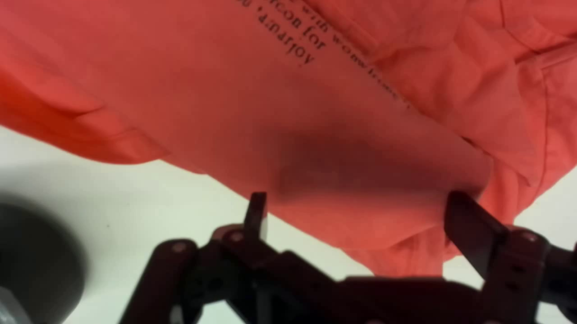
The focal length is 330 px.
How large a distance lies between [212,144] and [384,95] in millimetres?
91

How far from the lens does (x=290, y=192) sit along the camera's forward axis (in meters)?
0.173

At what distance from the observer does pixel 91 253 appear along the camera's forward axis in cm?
26.9

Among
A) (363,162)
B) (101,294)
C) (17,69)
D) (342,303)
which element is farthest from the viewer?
(101,294)

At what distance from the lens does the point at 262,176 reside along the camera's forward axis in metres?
0.176

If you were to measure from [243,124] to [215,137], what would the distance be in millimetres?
17

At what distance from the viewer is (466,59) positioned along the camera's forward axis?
0.172 m

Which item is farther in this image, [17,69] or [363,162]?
[17,69]

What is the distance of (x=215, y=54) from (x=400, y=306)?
134 millimetres

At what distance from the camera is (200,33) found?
6.26 inches

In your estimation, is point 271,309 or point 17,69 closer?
point 271,309

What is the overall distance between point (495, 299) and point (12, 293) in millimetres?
246

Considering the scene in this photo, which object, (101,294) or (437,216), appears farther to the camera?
(101,294)

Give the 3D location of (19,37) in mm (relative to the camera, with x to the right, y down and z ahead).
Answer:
(-140, -65, 171)

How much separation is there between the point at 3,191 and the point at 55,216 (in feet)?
0.132

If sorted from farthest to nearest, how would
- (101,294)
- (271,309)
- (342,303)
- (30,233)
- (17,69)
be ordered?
(101,294) → (30,233) → (17,69) → (271,309) → (342,303)

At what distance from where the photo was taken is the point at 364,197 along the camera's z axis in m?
0.167

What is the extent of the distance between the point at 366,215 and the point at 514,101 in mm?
102

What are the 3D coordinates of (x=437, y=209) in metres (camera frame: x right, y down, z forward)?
(0.072, 0.023, 0.163)

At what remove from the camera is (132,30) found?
0.164 m

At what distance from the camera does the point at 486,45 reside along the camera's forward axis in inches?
6.68

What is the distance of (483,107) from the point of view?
17.8 cm

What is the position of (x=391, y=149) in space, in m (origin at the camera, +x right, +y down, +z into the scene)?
(0.049, -0.007, 0.159)
